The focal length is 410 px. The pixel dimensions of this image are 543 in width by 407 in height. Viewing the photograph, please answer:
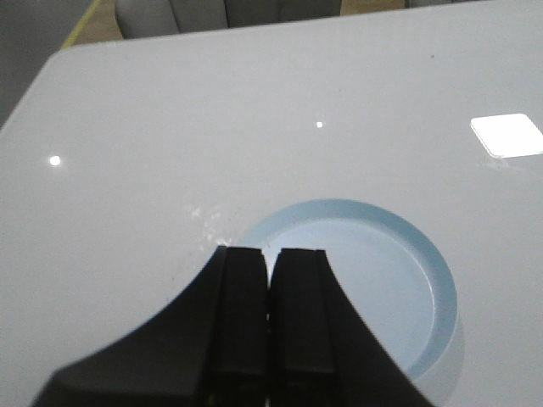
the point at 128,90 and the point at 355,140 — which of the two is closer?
the point at 355,140

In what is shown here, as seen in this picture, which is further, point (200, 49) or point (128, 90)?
point (200, 49)

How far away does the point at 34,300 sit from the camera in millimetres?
374

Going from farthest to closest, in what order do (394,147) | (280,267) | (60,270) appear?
1. (394,147)
2. (60,270)
3. (280,267)

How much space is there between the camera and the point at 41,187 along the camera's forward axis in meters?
0.483

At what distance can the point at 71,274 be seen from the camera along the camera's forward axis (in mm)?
391

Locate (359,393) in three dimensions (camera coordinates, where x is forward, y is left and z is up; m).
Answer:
(0.066, -0.014, -0.033)

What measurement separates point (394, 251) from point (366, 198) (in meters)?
0.068

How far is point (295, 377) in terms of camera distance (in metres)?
0.071

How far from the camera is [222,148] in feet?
1.659

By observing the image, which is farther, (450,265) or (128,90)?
(128,90)

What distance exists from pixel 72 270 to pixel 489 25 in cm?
68.7

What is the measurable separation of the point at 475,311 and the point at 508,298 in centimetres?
3.1

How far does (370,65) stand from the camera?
2.012 feet

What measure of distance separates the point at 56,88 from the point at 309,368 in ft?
2.280

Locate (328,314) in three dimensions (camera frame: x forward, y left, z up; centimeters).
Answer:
(8.7, -1.2, -2.7)

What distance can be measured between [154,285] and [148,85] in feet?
1.189

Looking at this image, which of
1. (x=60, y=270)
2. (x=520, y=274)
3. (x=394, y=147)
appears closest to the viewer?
(x=520, y=274)

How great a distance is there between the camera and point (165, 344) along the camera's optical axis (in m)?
0.072

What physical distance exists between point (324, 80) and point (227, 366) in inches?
22.08

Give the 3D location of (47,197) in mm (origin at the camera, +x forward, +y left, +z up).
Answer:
(471, 252, -15)

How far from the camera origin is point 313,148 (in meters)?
0.490

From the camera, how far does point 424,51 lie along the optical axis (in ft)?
2.057
